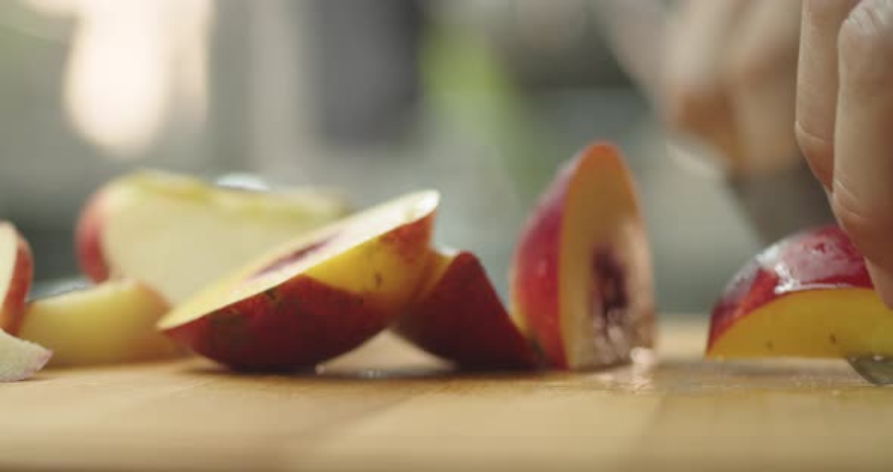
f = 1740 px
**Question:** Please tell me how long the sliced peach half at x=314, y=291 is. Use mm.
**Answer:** It comes to about 63 mm.

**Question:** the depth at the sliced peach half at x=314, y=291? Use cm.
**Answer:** About 40.2 cm from the camera.

